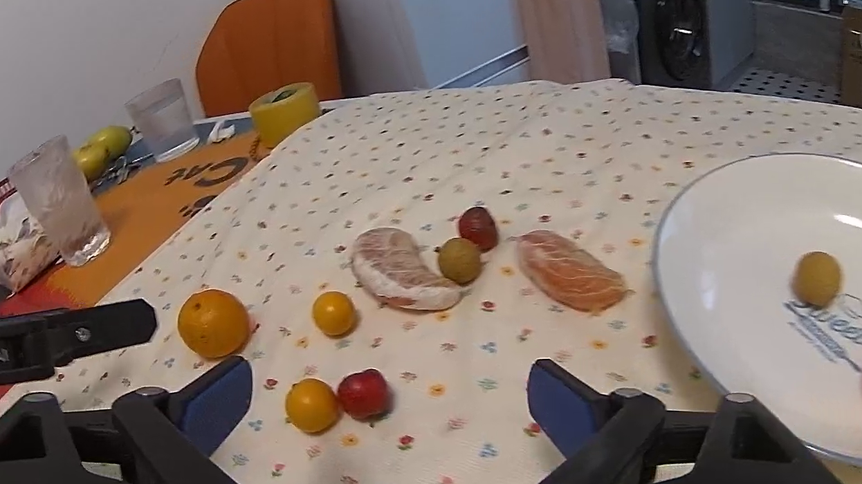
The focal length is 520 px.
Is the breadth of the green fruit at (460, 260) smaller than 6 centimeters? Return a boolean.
True

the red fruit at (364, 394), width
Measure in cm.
2.4 centimeters

